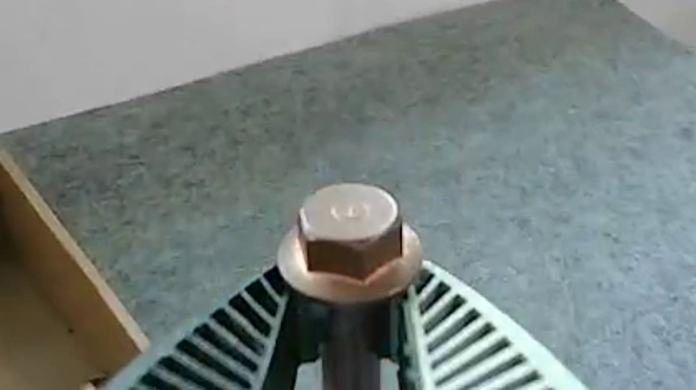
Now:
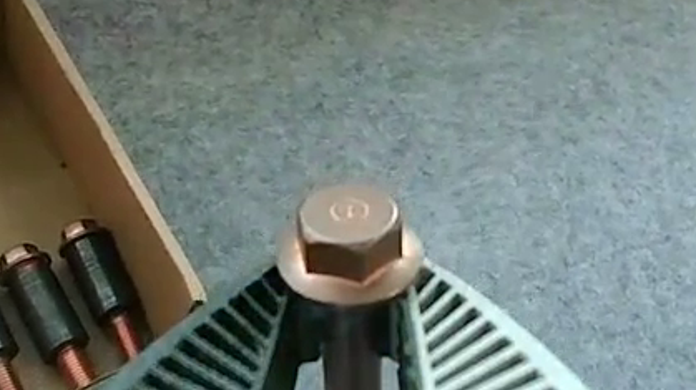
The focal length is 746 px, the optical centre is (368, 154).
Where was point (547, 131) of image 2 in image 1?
[536, 216]
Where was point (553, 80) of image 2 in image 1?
[533, 166]
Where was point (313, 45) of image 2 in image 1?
[296, 175]
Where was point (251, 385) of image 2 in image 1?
on the gripper
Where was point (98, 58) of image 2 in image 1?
[95, 223]
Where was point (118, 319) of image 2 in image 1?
out of view
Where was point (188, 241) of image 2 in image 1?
hidden
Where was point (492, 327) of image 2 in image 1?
on the gripper
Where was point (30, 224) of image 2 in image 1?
out of view
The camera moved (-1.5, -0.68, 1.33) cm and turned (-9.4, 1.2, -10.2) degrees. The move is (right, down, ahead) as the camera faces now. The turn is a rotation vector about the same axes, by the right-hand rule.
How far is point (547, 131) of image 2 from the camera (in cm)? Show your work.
In image 1: (536, 216)
Lens distortion: small
Corrected for the turn = (536, 216) rotated by (9.4, -1.2, 10.2) degrees = (517, 121)
Parallax in x = 517 - 547 = -30 px
Pixels from centre = 517 - 368 = 149 px
Depth = (focal length * move right - pixels from centre * move ahead) / parallax = (746 * (-1.5) - 149 * 1.33) / (-30) = (-1119 - 198.17) / (-30) = -1317.17 / (-30) = 43.9 cm
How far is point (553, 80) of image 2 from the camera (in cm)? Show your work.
In image 1: (533, 166)
Lens distortion: small
Corrected for the turn = (533, 166) rotated by (9.4, -1.2, 10.2) degrees = (524, 72)
Parallax in x = 524 - 553 = -29 px
Pixels from centre = 524 - 368 = 156 px
Depth = (focal length * move right - pixels from centre * move ahead) / parallax = (746 * (-1.5) - 156 * 1.33) / (-29) = (-1119 - 207.48) / (-29) = -1326.48 / (-29) = 45.7 cm
